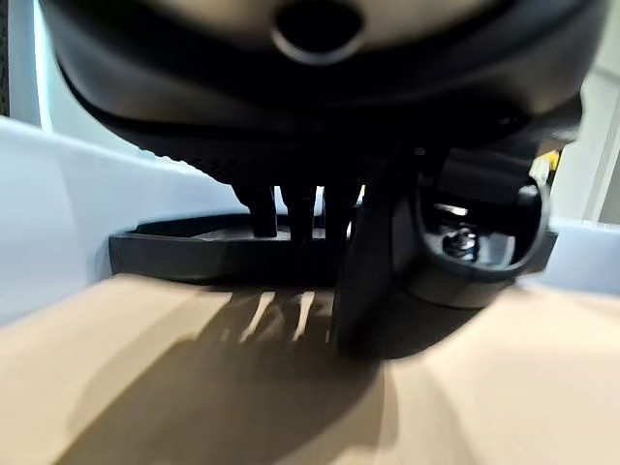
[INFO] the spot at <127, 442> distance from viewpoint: 7.9cm
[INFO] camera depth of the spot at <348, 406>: 9.0cm
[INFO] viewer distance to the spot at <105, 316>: 14.1cm
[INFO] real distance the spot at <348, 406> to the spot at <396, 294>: 4.7cm
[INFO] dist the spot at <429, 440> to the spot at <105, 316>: 14.6cm
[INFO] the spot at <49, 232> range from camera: 16.0cm
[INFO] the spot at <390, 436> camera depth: 8.2cm
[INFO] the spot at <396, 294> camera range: 6.4cm
